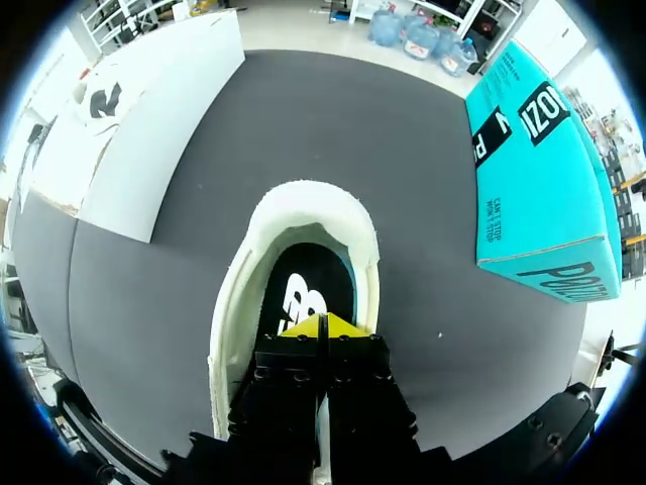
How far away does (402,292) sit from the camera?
0.178 m

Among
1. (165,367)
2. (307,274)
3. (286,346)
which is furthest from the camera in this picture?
(165,367)

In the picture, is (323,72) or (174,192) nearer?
(174,192)

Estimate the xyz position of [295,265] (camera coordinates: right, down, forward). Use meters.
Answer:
(-0.016, 0.015, 0.115)

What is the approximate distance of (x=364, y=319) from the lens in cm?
9.7

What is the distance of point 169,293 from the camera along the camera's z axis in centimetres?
15.9

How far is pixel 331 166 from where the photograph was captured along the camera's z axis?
0.195m

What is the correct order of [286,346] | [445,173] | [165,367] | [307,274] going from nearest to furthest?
1. [286,346]
2. [307,274]
3. [165,367]
4. [445,173]

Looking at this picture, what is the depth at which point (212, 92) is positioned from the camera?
19.0 centimetres

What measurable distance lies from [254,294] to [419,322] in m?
0.149

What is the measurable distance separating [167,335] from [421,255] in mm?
260

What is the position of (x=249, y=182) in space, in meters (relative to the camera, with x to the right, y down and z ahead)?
(-0.070, -0.052, 0.185)

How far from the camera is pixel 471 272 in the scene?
18.8 centimetres

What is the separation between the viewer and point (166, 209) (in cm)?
17.3

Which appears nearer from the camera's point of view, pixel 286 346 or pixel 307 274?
pixel 286 346

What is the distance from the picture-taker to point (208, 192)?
180 mm

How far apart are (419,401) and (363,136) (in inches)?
11.27

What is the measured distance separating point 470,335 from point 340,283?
183 millimetres

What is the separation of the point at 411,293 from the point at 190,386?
0.775 feet

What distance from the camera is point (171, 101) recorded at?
0.131 metres

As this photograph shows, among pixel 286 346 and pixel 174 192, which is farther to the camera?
pixel 174 192

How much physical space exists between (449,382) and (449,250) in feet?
0.483

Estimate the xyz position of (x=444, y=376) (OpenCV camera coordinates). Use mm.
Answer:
(126, 145, 164)
